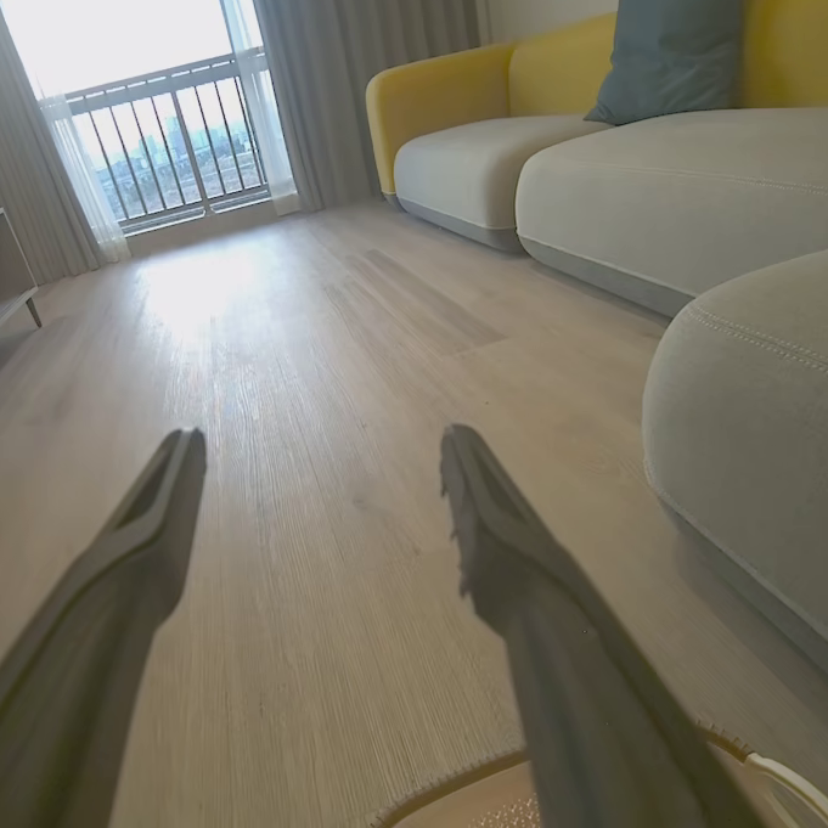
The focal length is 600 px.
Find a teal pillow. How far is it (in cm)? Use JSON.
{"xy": [671, 75], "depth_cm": 157.1}
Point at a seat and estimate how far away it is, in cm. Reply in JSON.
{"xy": [456, 163], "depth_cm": 208.6}
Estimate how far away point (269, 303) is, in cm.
206.2
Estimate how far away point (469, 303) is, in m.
1.649
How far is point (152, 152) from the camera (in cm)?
345.0
